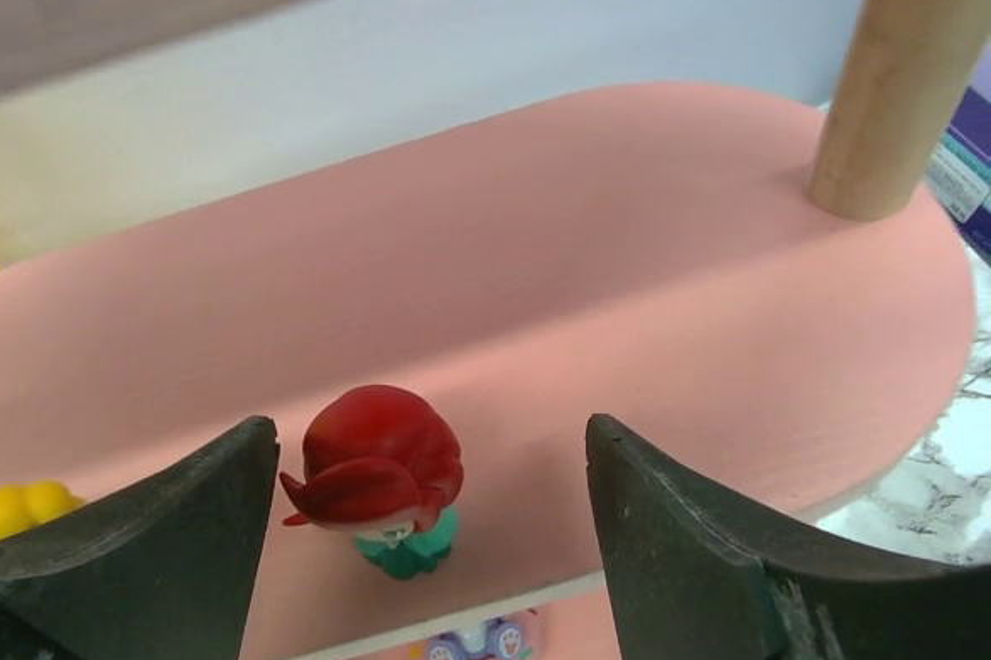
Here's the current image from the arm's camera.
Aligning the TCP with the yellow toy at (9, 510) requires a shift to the left.
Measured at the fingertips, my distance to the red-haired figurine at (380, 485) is 22 mm.
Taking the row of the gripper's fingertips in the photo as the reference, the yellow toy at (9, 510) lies below it.
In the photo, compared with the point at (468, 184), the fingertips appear lower.
